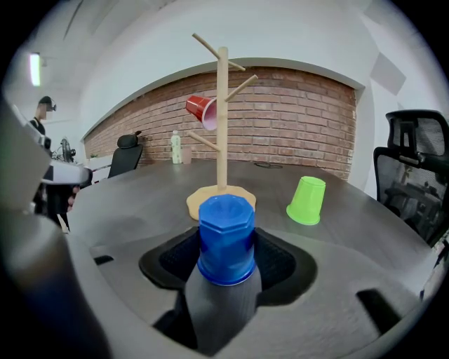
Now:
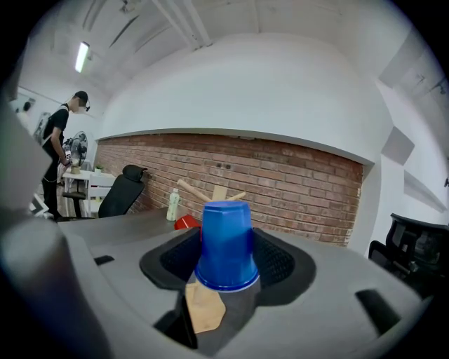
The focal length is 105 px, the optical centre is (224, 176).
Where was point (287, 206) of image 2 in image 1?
[287, 126]
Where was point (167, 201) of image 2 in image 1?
[169, 154]
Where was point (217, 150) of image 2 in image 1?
[207, 87]
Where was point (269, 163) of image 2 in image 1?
[261, 87]
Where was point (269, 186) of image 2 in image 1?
[266, 109]
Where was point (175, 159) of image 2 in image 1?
[166, 111]
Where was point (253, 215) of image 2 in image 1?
[256, 141]
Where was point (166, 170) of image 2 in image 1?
[160, 124]
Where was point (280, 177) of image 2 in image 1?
[275, 100]
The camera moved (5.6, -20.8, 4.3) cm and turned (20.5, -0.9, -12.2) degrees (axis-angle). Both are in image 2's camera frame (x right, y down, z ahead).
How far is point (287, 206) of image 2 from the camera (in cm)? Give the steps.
In image 1: (287, 126)
Lens distortion: too large to triangulate
Estimated depth ≈ 62.1 cm
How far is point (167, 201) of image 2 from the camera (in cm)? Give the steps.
In image 1: (169, 154)
Lens distortion: too large to triangulate
Estimated depth ≈ 90.1 cm
